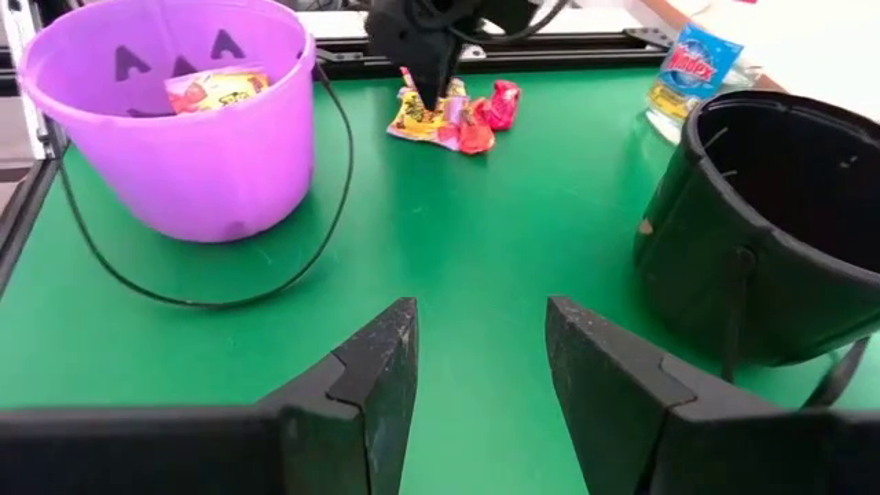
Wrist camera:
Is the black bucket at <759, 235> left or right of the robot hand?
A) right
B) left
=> A
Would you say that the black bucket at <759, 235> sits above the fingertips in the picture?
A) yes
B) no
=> A
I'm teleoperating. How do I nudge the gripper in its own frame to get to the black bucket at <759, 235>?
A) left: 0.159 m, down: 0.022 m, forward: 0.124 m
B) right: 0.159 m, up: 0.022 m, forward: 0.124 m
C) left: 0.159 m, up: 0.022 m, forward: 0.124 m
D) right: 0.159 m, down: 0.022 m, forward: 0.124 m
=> D
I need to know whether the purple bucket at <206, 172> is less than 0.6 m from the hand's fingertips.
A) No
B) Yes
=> B
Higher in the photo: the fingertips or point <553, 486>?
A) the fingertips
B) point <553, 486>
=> A
